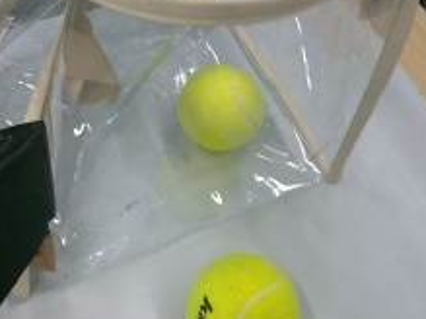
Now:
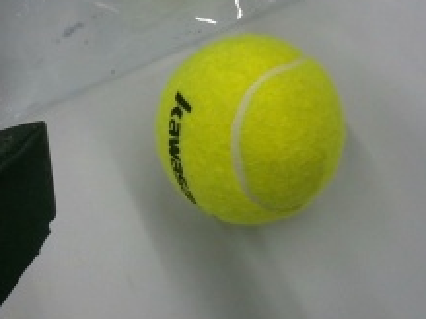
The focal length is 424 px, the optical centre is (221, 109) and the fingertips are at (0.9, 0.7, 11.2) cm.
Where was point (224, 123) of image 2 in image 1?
out of view
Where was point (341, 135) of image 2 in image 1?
out of view
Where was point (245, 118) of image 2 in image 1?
out of view
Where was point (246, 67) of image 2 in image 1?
[244, 289]
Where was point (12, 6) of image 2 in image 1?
[92, 180]
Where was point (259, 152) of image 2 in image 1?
out of view
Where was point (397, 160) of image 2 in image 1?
out of view
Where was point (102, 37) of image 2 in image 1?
[150, 214]
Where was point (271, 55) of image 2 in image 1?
[259, 281]
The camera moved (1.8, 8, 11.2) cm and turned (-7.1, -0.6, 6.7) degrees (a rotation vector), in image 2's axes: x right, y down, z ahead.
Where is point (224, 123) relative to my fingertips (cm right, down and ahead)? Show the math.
Match in image 1: out of view, so can't triangulate
Depth by eye ≈ 12.3 cm
Right of the camera = (x - centre x) * depth / focal length = (224 - 221) * 12.3 / 424 = 0.1 cm
Down from the camera = (y - centre y) * depth / focal length = (123 - 109) * 12.3 / 424 = 0.4 cm
Offset = (right, down, depth) - fingertips = (0.1, 0.4, 12.3) - (0.9, 0.7, 11.2) = (-0.8, -0.3, 1.1) cm
Between the fingers? maybe
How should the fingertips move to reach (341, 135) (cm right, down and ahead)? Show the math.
Match in image 1: out of view, so can't triangulate
Depth by eye ≈ 14.0 cm
Right of the camera = (x - centre x) * depth / focal length = (341 - 221) * 14.0 / 424 = 4.0 cm
Down from the camera = (y - centre y) * depth / focal length = (135 - 109) * 14.0 / 424 = 0.9 cm
Offset = (right, down, depth) - fingertips = (4.0, 0.9, 14.0) - (0.9, 0.7, 11.2) = (3.1, 0.2, 2.8) cm
Between the fingers? no
